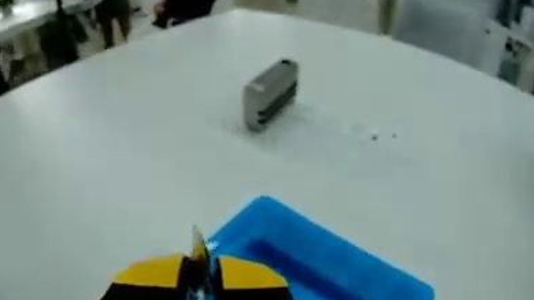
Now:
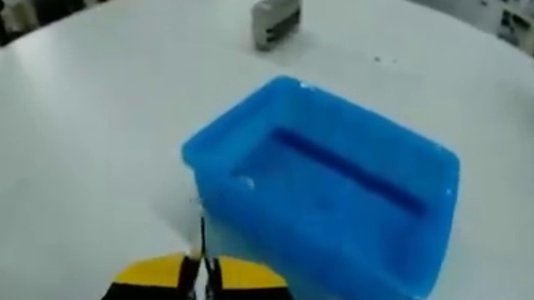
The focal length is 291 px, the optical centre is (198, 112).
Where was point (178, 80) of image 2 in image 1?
[164, 170]
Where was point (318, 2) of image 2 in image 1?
[317, 62]
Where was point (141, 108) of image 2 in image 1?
[125, 205]
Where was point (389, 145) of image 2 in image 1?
[368, 274]
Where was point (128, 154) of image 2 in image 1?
[109, 259]
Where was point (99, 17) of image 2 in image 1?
[92, 72]
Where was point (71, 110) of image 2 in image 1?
[58, 197]
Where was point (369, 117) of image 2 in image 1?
[350, 248]
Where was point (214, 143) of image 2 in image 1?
hidden
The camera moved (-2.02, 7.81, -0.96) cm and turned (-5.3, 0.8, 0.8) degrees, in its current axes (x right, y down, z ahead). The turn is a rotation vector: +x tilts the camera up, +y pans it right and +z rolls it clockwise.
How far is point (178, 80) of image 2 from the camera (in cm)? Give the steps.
Match in image 1: (164, 170)
Lens distortion: small
With the camera's turn undone = (164, 170) rotated by (5.3, -0.8, -0.8) degrees = (161, 143)
Disparity in y = 143 - 80 = 63 px
Pixels from centre = 143 - 112 = 31 px
Depth = (focal length * move down - pixels from centre * move ahead) / disparity = (291 * 7.81 - 31 * (-0.96)) / 63 = (2272.71 - (-29.76)) / 63 = 2302.47 / 63 = 36.5 cm
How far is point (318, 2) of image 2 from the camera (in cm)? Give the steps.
Match in image 1: (317, 62)
Lens distortion: too large to triangulate
Estimated depth ~ 60.0 cm
